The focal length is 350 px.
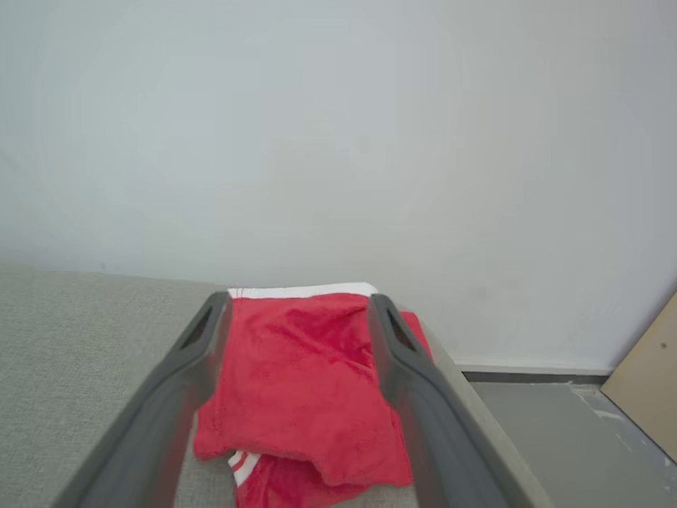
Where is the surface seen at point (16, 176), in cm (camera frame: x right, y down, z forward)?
(-50.3, -12.5, 49.1)

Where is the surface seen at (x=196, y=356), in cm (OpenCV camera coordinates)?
(-3.4, 2.4, 7.7)

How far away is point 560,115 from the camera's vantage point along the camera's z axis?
25.18 inches

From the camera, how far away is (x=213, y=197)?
1.872 ft

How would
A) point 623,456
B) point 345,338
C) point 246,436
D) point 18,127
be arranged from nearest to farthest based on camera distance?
1. point 246,436
2. point 345,338
3. point 18,127
4. point 623,456

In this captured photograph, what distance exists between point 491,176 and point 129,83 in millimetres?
610

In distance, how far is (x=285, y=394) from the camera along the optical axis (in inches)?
8.84

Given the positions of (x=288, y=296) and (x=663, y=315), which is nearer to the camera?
(x=288, y=296)

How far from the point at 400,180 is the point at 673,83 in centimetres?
51.6

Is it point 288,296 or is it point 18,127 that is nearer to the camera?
point 288,296

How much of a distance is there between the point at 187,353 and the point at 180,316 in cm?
30.4

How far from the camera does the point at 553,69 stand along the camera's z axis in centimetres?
60.4

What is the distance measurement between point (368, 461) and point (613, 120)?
2.455 feet

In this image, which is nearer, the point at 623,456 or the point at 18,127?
the point at 18,127

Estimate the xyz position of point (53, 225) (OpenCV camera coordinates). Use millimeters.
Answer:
(-478, -50, 531)

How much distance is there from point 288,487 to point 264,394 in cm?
5.8

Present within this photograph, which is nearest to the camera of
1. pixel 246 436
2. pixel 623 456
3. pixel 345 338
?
pixel 246 436

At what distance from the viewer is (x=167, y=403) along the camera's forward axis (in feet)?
0.214

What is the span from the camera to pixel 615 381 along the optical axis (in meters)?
0.959

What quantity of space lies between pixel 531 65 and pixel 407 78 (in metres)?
0.204

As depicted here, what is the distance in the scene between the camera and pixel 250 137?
547 mm

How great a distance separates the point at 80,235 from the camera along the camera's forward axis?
547 millimetres

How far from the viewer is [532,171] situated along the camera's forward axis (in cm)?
67.3
